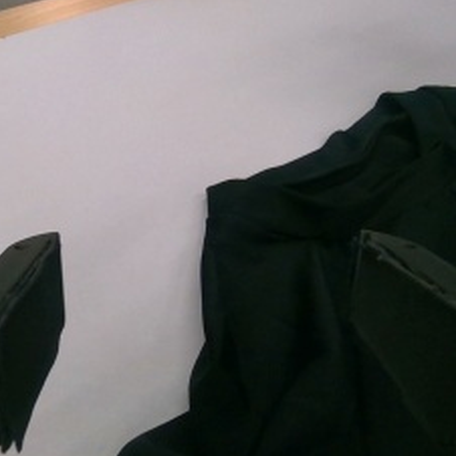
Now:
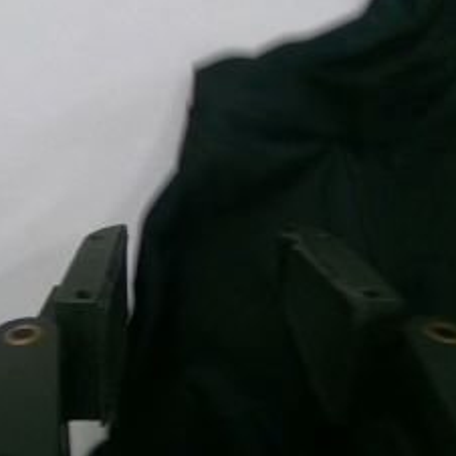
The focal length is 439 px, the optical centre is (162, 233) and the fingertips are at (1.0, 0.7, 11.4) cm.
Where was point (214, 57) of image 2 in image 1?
[218, 181]
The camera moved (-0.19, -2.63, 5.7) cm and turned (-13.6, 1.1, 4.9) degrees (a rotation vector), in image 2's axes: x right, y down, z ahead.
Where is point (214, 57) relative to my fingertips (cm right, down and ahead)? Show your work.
Match in image 1: (218, 181)
Lens distortion: too large to triangulate
Depth by eye ~ 16.5 cm
Right of the camera = (x - centre x) * depth / focal length = (214 - 162) * 16.5 / 439 = 2.0 cm
Down from the camera = (y - centre y) * depth / focal length = (57 - 233) * 16.5 / 439 = -6.6 cm
From the fingertips = (right, down, depth) - fingertips = (2.0, -6.6, 16.5) - (1.0, 0.7, 11.4) = (1.0, -7.3, 5.1) cm
Between the fingers? no
